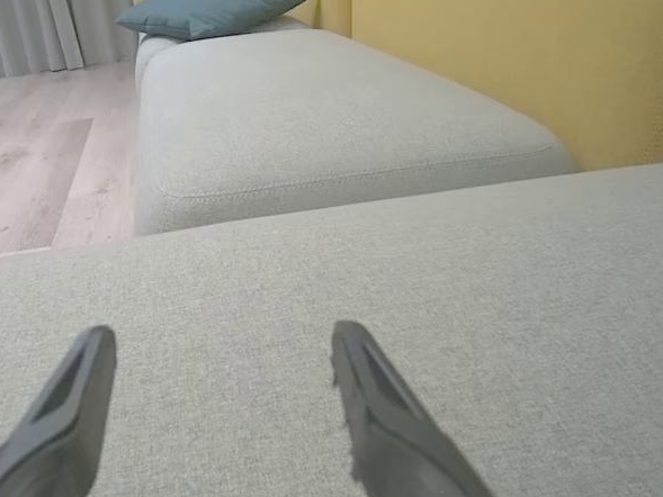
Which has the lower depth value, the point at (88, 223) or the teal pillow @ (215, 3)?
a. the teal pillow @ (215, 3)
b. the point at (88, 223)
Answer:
b
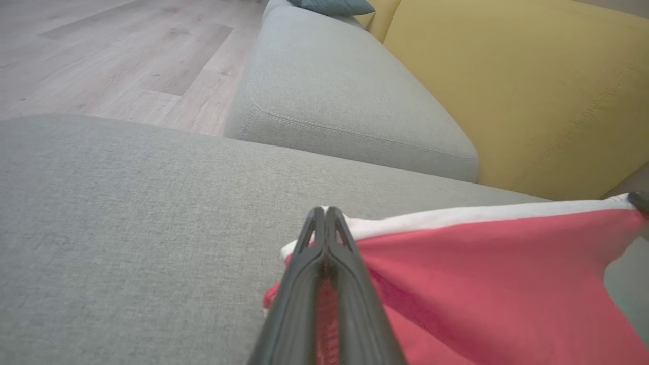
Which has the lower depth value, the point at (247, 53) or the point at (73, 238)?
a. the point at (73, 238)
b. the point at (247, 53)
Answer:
a
